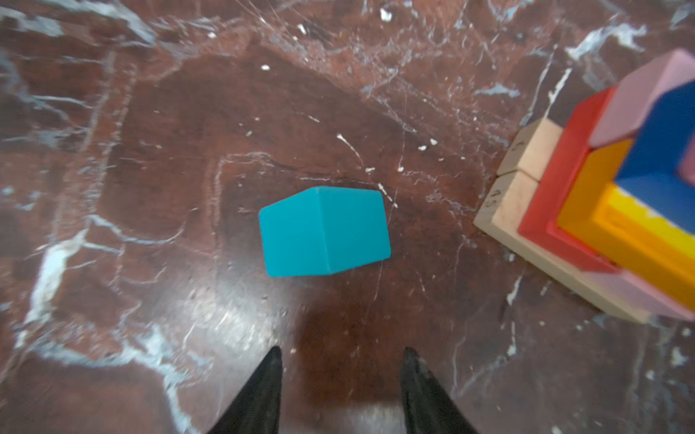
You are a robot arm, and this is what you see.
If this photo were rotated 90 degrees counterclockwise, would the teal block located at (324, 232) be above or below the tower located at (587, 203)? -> below
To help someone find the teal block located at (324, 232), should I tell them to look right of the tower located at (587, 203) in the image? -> no
